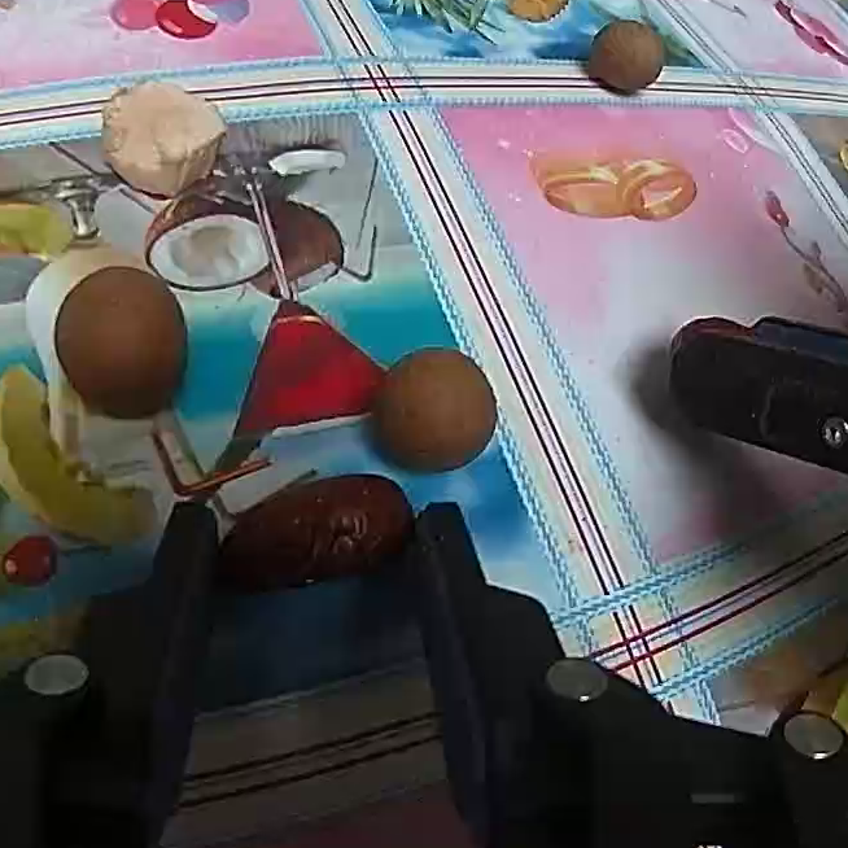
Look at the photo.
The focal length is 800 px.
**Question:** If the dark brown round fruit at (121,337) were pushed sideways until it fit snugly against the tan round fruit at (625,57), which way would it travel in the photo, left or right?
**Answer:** right

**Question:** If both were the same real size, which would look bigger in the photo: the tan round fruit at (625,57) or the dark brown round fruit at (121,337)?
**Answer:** the dark brown round fruit

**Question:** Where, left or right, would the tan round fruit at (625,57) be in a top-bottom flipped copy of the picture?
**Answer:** right

